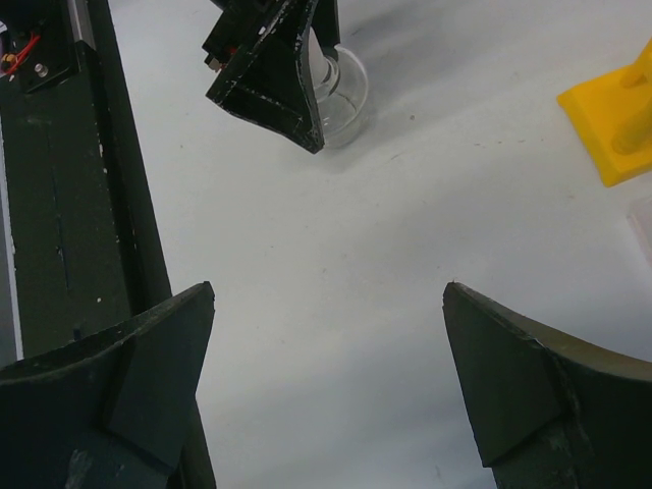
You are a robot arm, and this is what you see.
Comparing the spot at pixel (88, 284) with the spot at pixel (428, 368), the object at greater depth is the spot at pixel (88, 284).
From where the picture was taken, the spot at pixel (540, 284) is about 27.6cm away.
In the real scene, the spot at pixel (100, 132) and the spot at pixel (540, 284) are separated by 43.4cm, point to point.
